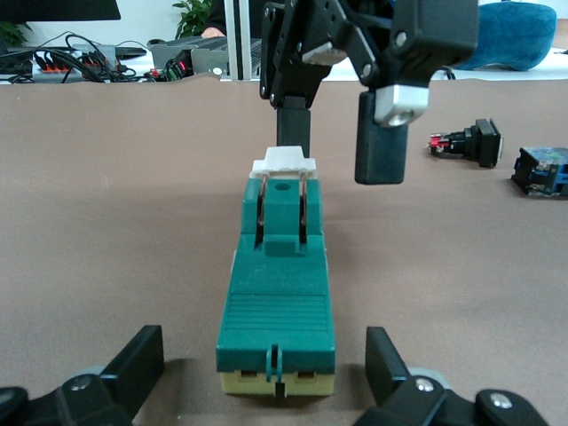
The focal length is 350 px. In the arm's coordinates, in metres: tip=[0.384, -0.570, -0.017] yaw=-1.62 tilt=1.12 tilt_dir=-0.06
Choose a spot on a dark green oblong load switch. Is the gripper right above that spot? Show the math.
Dark green oblong load switch: at (277, 302)
Going straight down, the gripper lands at: (265, 346)
Offset right in the image ~ 0.006 m
Offset up in the image ~ -0.008 m, ignoring height (the point only appears above the landing spot because of the viewpoint)
Image right, in the arm's axes = (cos(yaw), sin(yaw)) = (cos(-1.62), sin(-1.62)) = (-0.049, -0.999)
Image up, in the arm's axes = (-sin(yaw), cos(yaw)) = (0.999, -0.049)
Move = offset right * image right + offset up * image up = 0.006 * (-0.049, -0.999) + (-0.008) * (0.999, -0.049) = (-0.008, -0.006) m
Goal = tip + move = (0.384, -0.570) + (-0.008, -0.006) = (0.376, -0.576) m
Length of the move = sqrt((-0.008)**2 + (-0.006)**2) = 0.010 m
Lined up (within 0.02 m)? 0.010 < 0.02, so yes
